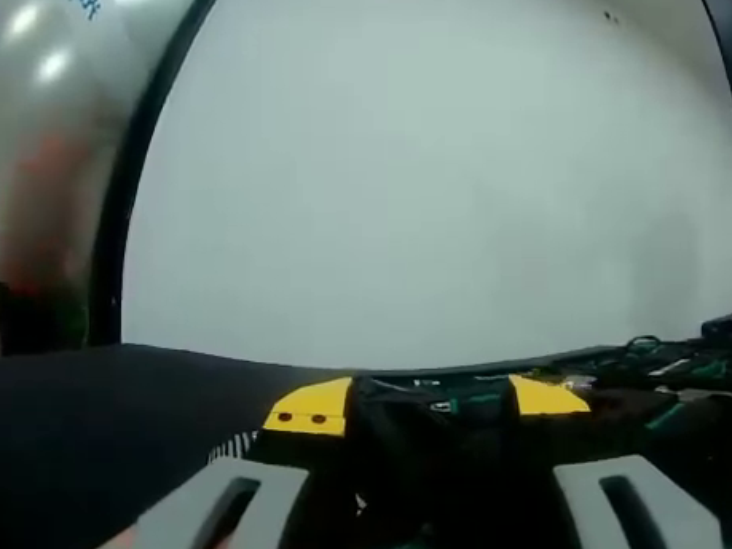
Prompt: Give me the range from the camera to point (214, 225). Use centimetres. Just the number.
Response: 65.4

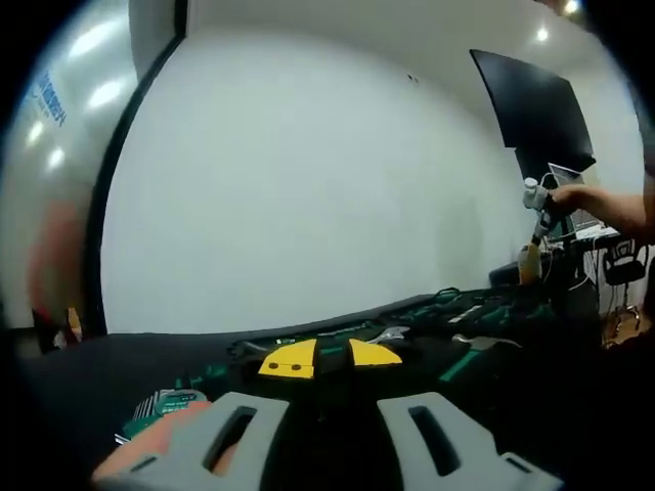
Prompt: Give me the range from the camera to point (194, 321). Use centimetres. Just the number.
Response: 51.1

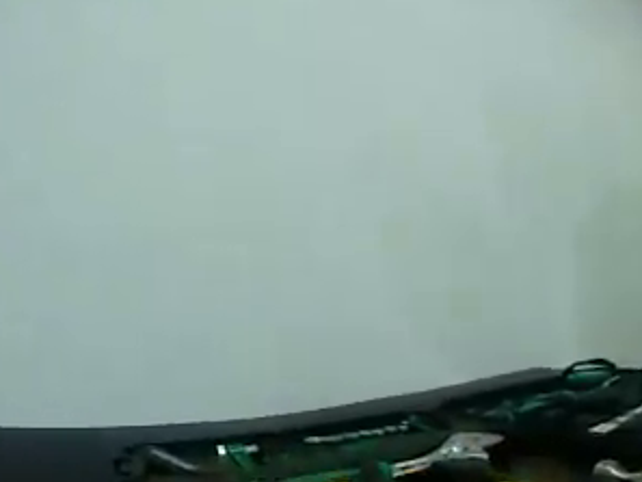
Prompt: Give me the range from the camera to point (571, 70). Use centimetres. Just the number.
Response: 103.9

